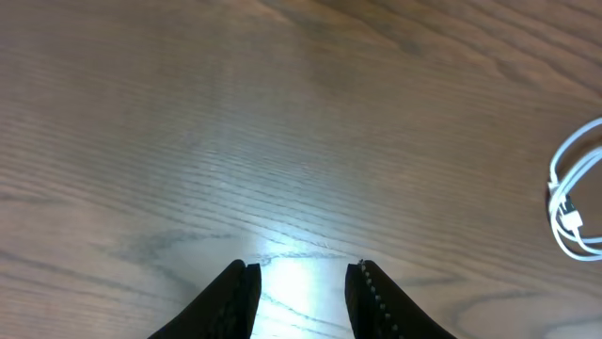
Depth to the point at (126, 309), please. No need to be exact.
The point at (126, 309) lies at roughly 28 centimeters from the camera.
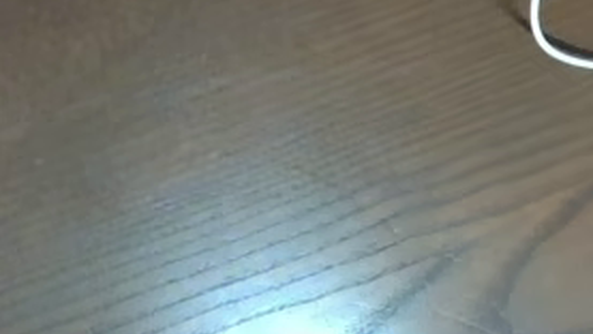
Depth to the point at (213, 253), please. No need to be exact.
The point at (213, 253) lies at roughly 28 centimeters from the camera.
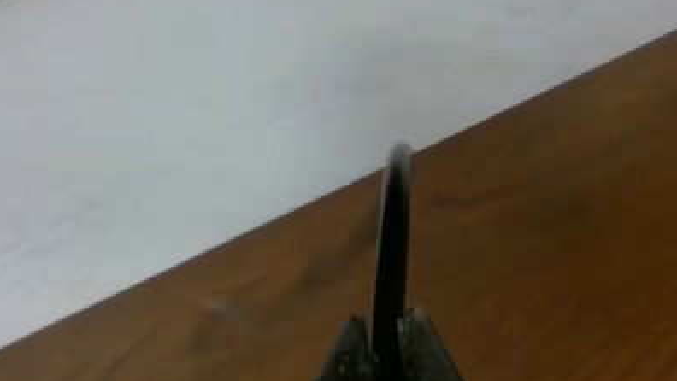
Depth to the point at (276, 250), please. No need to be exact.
The point at (276, 250) lies at roughly 64 centimeters from the camera.
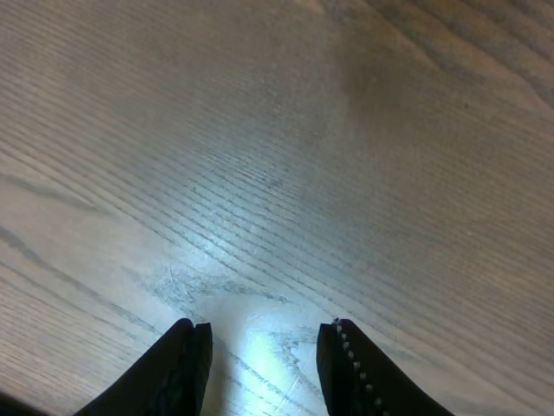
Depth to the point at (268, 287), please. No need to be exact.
The point at (268, 287) lies at roughly 27 centimeters from the camera.
